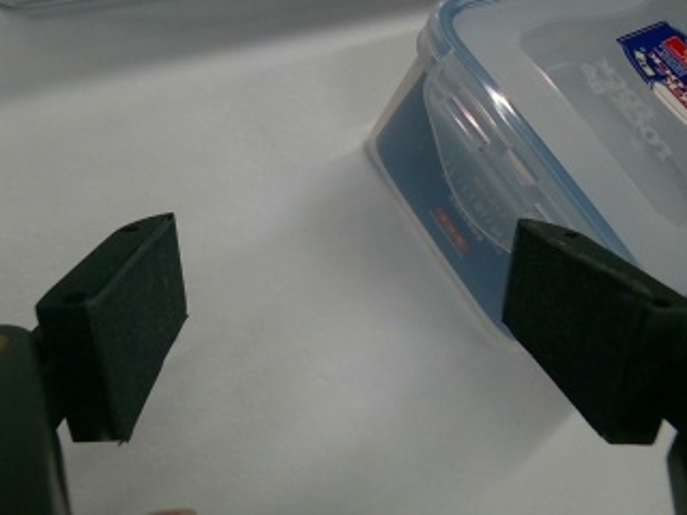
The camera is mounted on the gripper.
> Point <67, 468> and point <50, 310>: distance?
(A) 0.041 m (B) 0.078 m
(B) 0.078 m
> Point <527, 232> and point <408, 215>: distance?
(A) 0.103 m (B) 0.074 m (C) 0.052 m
(A) 0.103 m
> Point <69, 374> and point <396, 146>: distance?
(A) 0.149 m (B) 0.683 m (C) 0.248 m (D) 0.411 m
(A) 0.149 m
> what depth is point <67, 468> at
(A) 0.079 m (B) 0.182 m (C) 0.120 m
(C) 0.120 m
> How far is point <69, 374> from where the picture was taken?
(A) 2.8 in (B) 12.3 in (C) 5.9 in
(A) 2.8 in
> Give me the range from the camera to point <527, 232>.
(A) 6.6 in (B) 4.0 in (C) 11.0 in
(B) 4.0 in
